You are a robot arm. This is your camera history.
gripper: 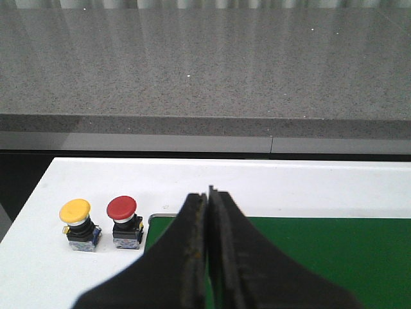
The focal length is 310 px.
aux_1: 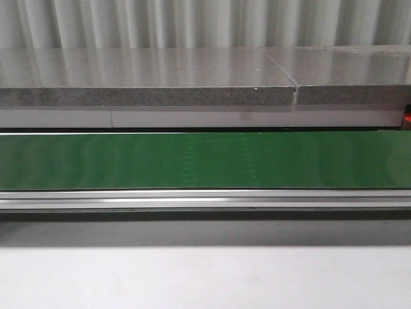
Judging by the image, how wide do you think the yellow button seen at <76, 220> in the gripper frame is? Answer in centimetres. Around 3.7 cm.
